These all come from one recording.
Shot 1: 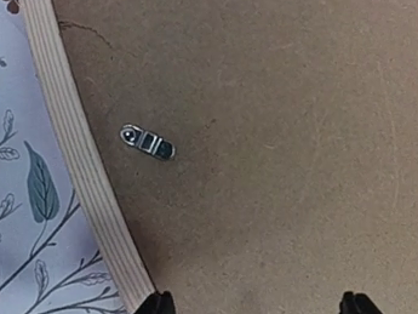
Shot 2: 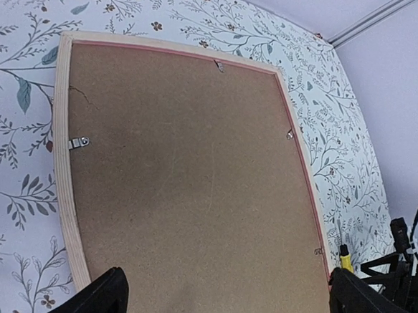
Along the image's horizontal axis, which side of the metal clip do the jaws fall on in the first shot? Right.
